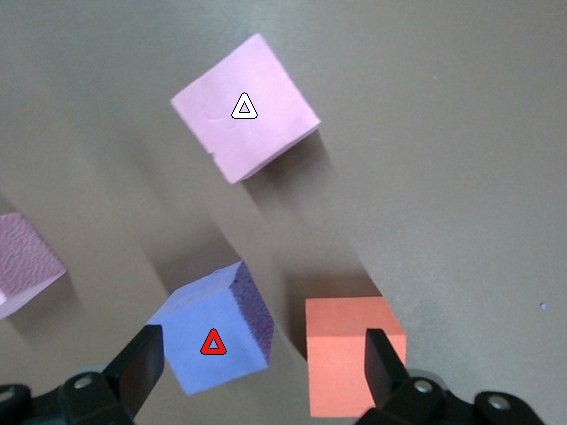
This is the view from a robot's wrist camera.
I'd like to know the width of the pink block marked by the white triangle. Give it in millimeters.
63 millimetres
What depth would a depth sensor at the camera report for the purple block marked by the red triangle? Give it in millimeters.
222 millimetres
